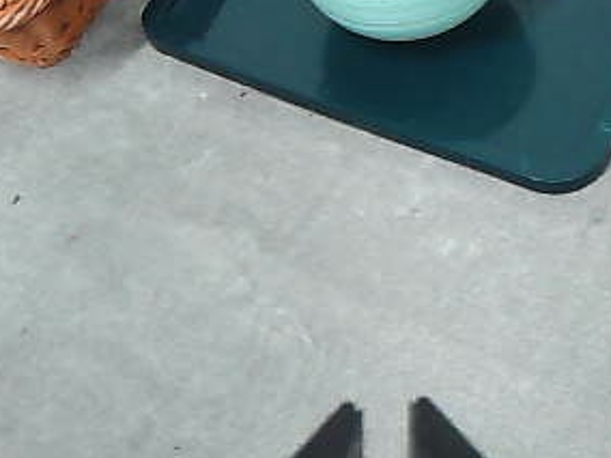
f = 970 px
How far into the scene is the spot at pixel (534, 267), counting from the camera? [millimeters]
About 405 millimeters.
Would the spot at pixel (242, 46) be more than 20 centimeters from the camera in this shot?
Yes.
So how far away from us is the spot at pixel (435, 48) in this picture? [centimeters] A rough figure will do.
About 48 centimeters.
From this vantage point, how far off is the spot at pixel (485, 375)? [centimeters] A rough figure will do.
About 38 centimeters.
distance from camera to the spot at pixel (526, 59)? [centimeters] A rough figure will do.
About 47 centimeters.
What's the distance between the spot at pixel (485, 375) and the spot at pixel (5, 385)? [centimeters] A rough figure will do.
About 20 centimeters.
